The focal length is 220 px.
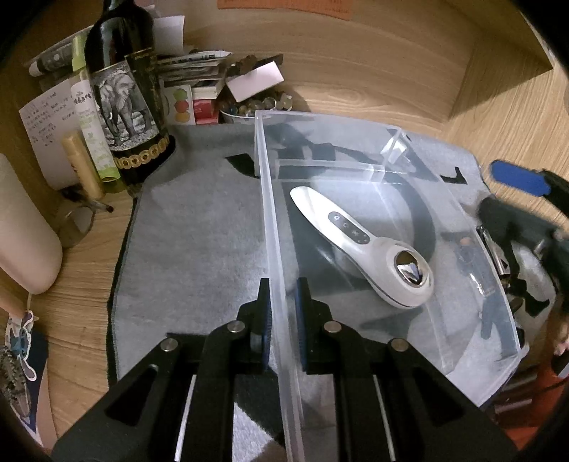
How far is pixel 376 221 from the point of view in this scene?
8.44 inches

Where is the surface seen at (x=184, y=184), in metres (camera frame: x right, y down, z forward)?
(-0.107, -0.048, 0.212)

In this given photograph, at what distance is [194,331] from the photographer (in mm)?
134

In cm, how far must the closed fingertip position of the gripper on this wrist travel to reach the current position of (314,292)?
4.2

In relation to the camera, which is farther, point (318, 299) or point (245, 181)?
point (245, 181)

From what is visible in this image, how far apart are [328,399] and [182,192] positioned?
0.739 ft

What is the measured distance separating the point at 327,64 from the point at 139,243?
38.0 cm

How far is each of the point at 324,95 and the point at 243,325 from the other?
0.393 m

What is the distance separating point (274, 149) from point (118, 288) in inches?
7.82

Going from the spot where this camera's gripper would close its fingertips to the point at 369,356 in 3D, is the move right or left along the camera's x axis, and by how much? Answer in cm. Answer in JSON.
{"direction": "right", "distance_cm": 3.0}

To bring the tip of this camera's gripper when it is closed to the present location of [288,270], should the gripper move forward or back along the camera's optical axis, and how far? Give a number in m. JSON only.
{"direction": "forward", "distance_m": 0.042}

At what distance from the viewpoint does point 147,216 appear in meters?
0.184

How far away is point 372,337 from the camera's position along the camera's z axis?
0.468 feet

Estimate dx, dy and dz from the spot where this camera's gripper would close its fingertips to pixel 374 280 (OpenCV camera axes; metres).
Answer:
(0.066, 0.003, 0.018)

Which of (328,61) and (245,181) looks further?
(328,61)

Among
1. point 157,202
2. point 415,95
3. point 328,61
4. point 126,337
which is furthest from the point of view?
point 415,95

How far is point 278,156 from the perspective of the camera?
0.714ft

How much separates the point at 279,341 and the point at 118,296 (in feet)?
0.501

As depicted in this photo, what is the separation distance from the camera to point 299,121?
18.9 centimetres

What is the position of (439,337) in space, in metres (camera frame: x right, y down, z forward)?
(0.138, 0.096, 0.142)

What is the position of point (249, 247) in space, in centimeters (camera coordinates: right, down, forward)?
(-2.9, 1.5, 18.1)

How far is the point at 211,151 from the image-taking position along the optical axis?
9.71 inches

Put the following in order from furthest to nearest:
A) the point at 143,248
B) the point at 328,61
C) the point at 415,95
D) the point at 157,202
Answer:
the point at 415,95 > the point at 328,61 > the point at 157,202 > the point at 143,248

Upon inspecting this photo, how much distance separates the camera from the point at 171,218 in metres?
0.189

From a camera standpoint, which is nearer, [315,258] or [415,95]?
[315,258]

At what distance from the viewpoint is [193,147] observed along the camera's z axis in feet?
0.784

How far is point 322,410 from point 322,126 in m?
0.241
